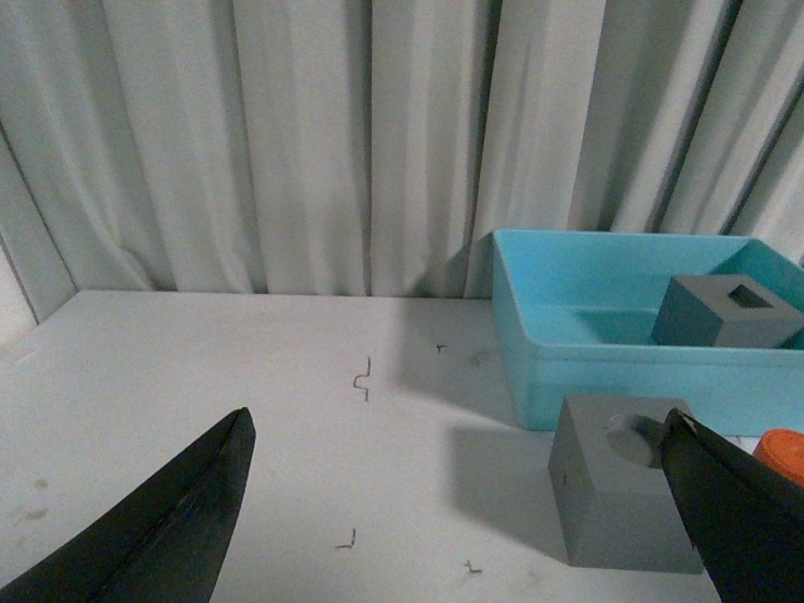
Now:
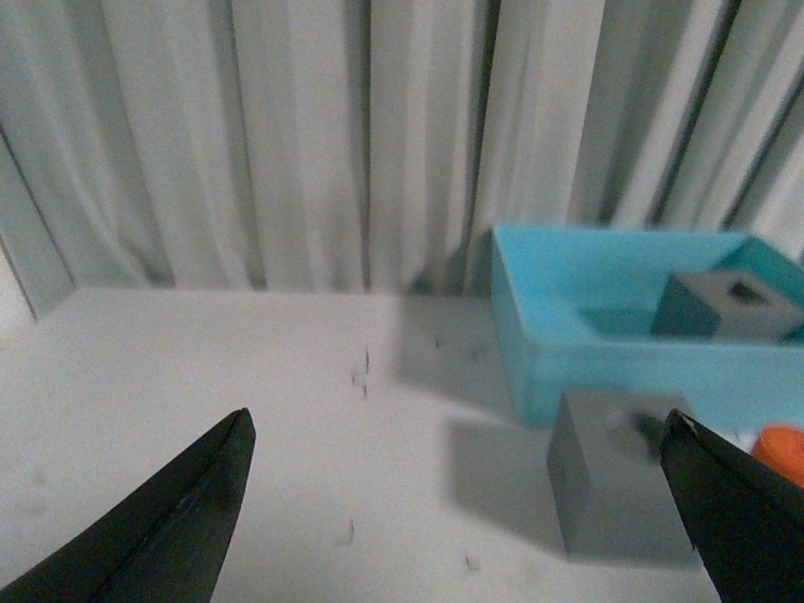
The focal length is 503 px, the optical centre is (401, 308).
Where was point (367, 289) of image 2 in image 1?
[368, 294]
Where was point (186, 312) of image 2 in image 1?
[187, 315]
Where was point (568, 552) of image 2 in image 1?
[570, 554]
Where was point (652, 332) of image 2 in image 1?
[654, 335]
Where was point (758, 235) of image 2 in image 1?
[759, 239]
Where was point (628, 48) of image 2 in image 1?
[629, 52]
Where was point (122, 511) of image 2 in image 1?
on the gripper
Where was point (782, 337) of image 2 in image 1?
[783, 340]
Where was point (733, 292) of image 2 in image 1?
[734, 295]
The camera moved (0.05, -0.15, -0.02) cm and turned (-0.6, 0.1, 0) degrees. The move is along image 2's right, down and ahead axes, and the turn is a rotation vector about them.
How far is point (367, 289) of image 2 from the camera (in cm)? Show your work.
Match in image 1: (368, 294)
Lens distortion: small
Without the rotation = (368, 294) rotated by (0.6, -0.1, 0) degrees = (367, 289)
Parallax in x = 367 − 367 = 0 px, too small to triangulate
Depth ≈ 66.0 cm
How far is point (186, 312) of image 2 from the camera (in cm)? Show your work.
Match in image 1: (187, 315)
Lens distortion: small
Without the rotation = (187, 315) rotated by (0.6, -0.1, 0) degrees = (186, 310)
Parallax in y = 310 − 312 = -2 px, too small to triangulate
Depth ≈ 61.5 cm
